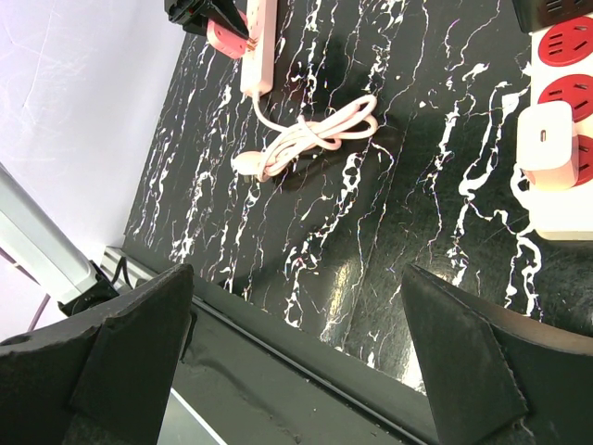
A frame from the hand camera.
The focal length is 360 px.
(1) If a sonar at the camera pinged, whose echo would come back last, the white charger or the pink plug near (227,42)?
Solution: The pink plug
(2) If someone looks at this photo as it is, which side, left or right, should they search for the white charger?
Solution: Right
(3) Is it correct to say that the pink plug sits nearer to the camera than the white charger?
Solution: No
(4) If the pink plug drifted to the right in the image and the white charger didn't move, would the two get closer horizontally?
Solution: Yes
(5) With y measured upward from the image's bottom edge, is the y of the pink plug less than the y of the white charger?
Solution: No
